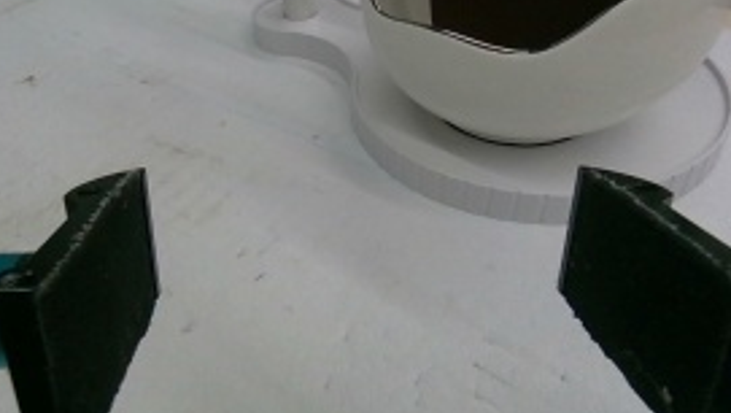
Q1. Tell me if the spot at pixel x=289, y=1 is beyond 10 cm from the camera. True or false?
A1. true

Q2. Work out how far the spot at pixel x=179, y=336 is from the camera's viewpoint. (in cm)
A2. 19.6

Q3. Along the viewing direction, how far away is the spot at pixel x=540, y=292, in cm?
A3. 20.7

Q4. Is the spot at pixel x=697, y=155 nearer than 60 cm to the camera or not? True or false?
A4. true

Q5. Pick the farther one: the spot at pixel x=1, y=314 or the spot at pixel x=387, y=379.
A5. spot at pixel x=387, y=379

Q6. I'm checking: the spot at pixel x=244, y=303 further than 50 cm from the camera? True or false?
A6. false

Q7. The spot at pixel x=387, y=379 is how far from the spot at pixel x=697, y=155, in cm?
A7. 15.4

